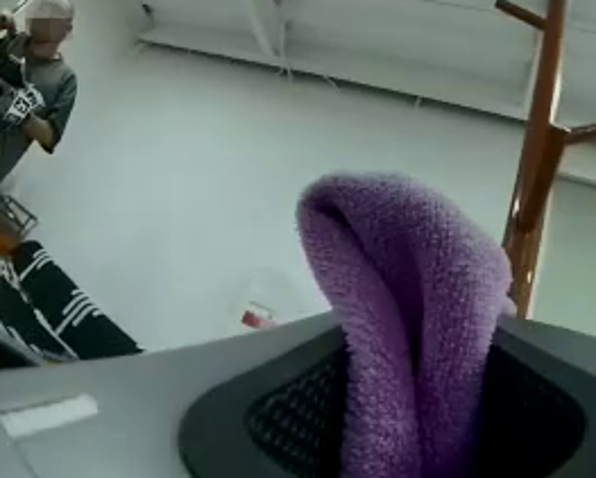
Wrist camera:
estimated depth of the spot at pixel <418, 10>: 152 cm
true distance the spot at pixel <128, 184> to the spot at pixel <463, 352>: 270 cm
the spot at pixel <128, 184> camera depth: 245 cm
